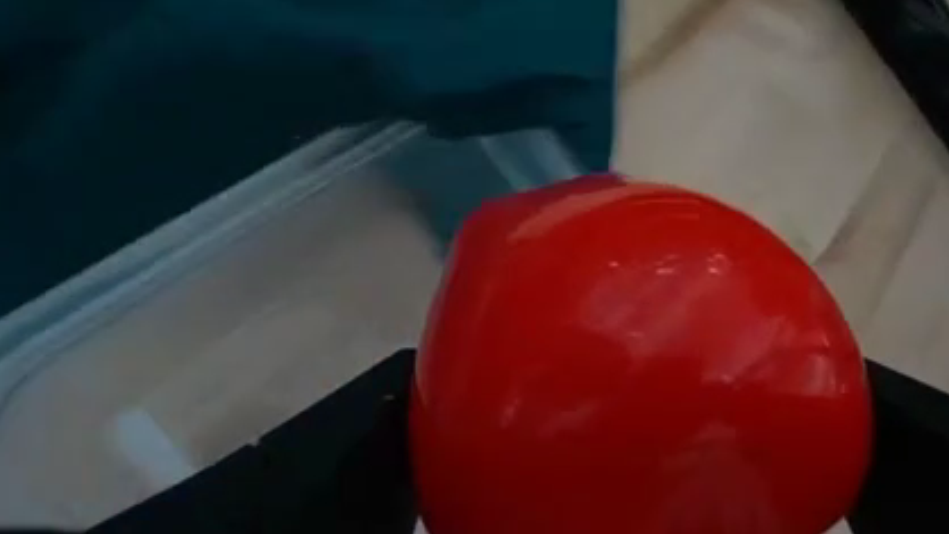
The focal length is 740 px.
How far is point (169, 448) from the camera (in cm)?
21.4
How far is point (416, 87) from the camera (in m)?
0.169
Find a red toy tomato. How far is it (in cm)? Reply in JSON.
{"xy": [641, 407], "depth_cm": 7.6}
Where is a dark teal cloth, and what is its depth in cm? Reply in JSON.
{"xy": [71, 87], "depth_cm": 19.0}
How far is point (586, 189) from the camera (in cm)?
9.5
